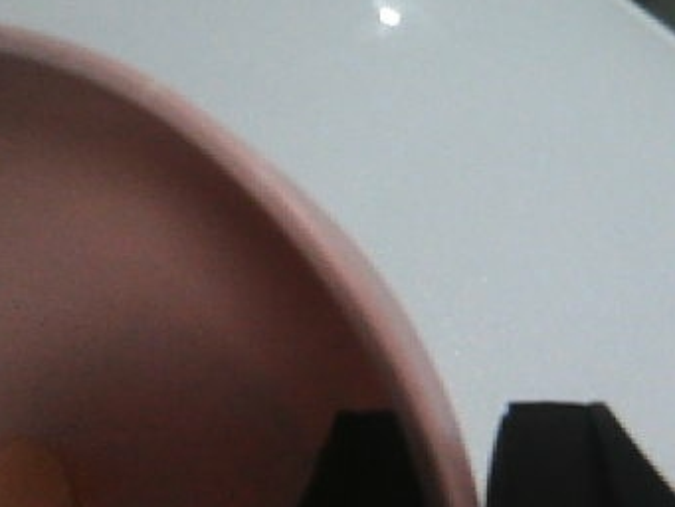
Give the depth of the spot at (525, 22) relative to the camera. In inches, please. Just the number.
22
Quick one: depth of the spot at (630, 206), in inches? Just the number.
19
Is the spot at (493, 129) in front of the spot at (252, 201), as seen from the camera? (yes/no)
No
